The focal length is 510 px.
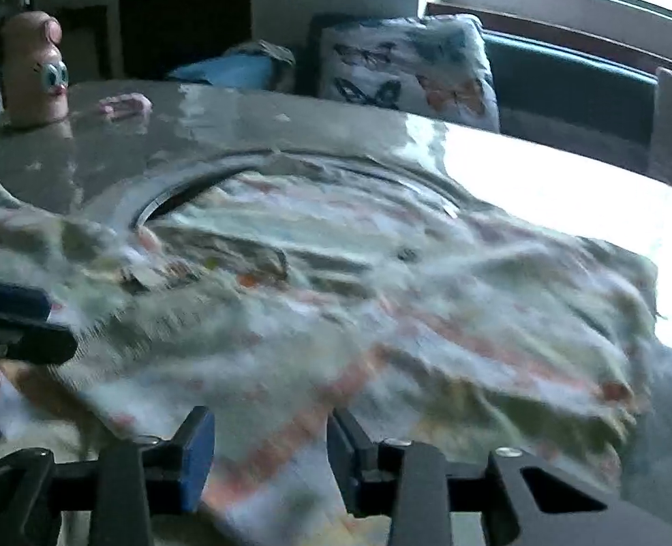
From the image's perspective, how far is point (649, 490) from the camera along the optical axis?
6.79 inches

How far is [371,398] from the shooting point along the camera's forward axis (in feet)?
0.65

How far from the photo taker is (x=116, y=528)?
58mm

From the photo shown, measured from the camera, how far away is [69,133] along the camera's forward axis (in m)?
0.52

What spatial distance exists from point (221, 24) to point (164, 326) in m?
2.59

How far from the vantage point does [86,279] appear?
25.9 cm

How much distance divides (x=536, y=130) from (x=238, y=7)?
59.97 inches

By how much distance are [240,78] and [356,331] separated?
5.072ft

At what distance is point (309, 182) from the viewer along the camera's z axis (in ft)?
1.35

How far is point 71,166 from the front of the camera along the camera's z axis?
1.401 feet

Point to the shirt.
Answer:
(338, 315)

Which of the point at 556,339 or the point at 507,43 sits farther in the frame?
the point at 507,43

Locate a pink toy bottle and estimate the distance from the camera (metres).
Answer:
(38,70), 0.520 metres

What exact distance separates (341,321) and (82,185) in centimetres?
28.0

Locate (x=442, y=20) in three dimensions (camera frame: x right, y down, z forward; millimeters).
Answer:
(411, -914, 1653)

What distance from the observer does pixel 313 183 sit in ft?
1.35

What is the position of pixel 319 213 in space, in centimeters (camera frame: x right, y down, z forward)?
(-1.1, -4.4, 36.8)

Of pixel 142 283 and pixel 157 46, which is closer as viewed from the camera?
pixel 142 283

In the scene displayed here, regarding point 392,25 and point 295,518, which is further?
point 392,25
